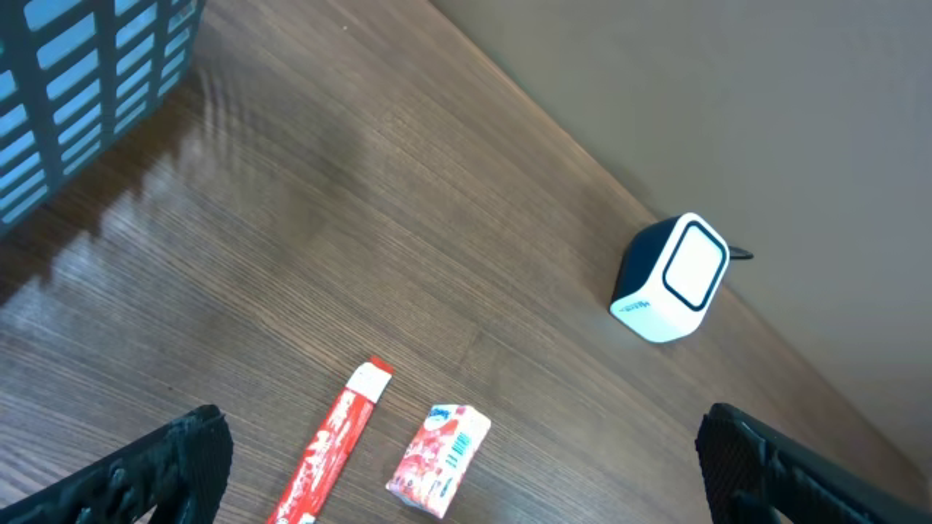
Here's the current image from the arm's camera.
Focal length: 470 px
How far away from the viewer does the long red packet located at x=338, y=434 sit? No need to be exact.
Maybe 33 cm.
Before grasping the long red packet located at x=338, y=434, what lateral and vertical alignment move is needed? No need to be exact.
Go 9 cm to the left and 18 cm down.
